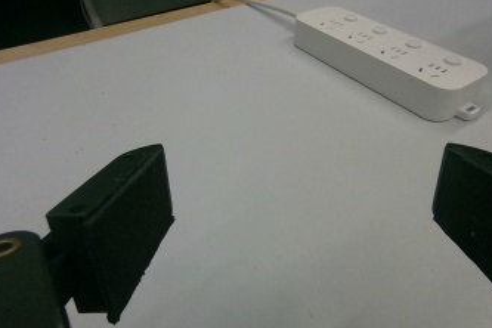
<question>How long would the power strip be if I held it up to a ruler?
A) 0.329 metres
B) 0.201 metres</question>
<answer>B</answer>
